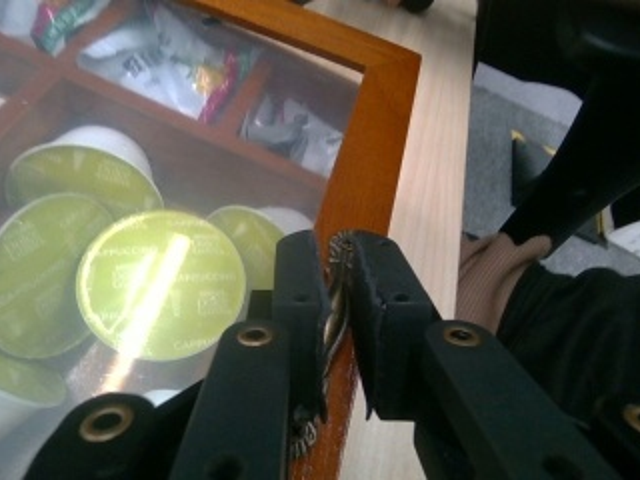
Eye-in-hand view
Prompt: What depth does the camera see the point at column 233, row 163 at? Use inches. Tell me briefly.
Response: Approximately 6.5 inches.

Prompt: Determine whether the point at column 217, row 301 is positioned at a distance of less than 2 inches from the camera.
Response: No

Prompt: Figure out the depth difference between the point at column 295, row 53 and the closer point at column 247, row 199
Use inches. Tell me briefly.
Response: 1.3 inches behind.

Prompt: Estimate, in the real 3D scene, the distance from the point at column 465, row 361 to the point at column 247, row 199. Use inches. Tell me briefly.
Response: I get 4.4 inches.

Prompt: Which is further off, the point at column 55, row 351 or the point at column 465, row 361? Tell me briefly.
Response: The point at column 55, row 351, it's more distant.

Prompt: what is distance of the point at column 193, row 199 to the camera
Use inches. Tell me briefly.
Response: It's about 6.2 inches away.

